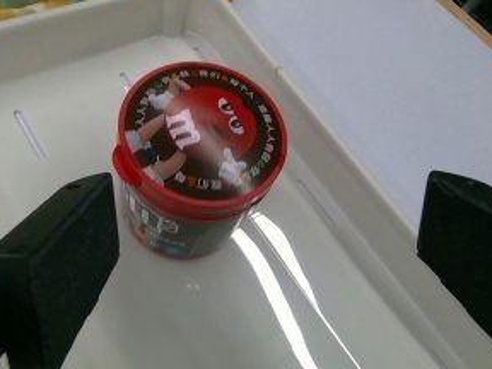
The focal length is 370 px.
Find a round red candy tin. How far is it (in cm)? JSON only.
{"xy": [199, 154], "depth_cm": 13.0}
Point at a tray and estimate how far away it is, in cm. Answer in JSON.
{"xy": [315, 296], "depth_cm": 20.2}
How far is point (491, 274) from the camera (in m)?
0.07
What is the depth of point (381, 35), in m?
0.32
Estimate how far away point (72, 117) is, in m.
0.21
